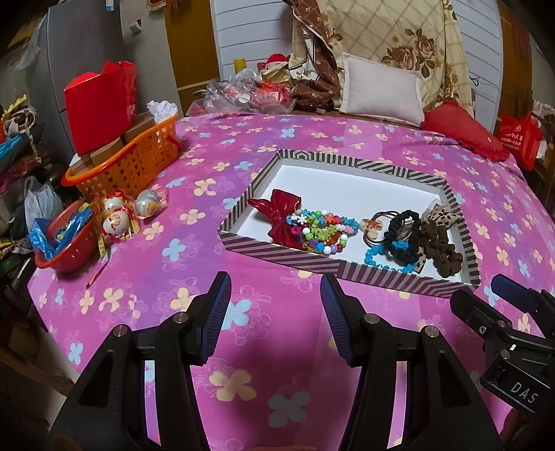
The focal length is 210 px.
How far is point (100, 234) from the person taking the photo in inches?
10.86

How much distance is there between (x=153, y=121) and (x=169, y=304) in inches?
16.64

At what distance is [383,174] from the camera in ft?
1.130

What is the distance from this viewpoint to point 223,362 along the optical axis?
0.173 meters

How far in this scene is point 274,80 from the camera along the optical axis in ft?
2.853

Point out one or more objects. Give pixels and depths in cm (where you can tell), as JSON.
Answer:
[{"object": "black scrunchie", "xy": [406, 226], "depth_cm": 24.0}, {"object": "red velvet bow", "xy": [281, 215], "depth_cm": 28.1}, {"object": "striped shallow box", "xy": [381, 277], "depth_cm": 20.0}, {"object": "brown scrunchie", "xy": [441, 246], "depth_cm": 22.0}, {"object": "red bowl", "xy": [69, 243]}, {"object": "blue bead bracelet", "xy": [376, 257]}]

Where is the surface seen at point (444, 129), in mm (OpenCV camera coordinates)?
(664, -381, 571)

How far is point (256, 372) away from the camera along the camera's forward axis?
0.165 meters

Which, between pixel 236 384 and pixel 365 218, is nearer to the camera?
pixel 236 384

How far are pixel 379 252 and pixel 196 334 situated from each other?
0.238 m

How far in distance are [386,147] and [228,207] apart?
394 mm

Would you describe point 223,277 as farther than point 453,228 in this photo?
No

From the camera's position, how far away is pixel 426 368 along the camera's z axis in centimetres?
4.6

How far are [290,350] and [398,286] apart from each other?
0.439 feet

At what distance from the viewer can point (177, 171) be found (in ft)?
1.496

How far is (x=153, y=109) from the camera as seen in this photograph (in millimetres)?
424

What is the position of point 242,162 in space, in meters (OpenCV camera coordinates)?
(-0.070, -0.140, 0.447)

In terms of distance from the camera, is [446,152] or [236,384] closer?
[236,384]
